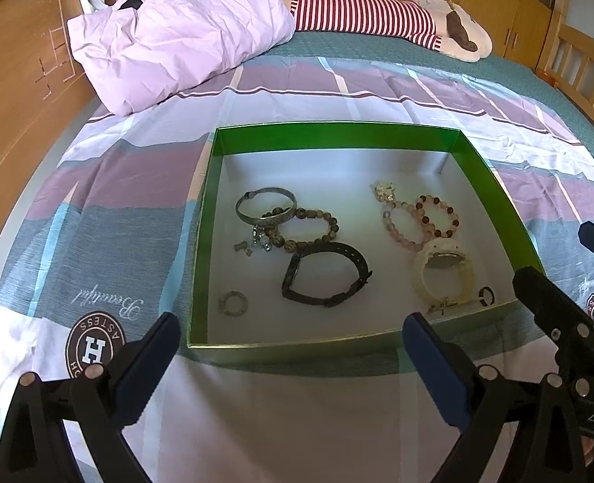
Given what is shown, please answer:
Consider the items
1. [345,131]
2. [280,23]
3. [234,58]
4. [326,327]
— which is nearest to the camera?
[326,327]

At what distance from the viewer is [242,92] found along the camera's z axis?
43.1 centimetres

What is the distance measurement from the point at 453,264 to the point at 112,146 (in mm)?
464

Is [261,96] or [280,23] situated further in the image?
[280,23]

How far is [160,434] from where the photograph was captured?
0.523ft

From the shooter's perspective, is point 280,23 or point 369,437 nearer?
point 369,437

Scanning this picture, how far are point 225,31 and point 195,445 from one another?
0.642m

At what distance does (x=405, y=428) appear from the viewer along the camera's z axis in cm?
16.8

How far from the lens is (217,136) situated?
24.5 cm

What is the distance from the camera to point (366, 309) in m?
0.225

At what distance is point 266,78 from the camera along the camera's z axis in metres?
0.468

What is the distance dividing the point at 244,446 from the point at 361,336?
12.7 cm

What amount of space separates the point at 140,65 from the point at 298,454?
0.602 m

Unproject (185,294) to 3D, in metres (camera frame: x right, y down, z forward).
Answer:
(-0.099, 0.047, 0.228)

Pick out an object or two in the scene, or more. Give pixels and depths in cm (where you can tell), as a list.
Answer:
- striped plush toy [388, 19]: 67.0 cm
- shallow green box [205, 202]: 20.2 cm
- brown bead bracelet [308, 231]
- cream watch [445, 276]: 24.0 cm
- wooden headboard [0, 86]
- pink pillow [183, 37]: 38.7 cm

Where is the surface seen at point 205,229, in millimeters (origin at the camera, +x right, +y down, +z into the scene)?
(-68, -9, 197)

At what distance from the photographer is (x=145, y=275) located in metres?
0.237

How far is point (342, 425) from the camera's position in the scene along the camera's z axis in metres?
0.172
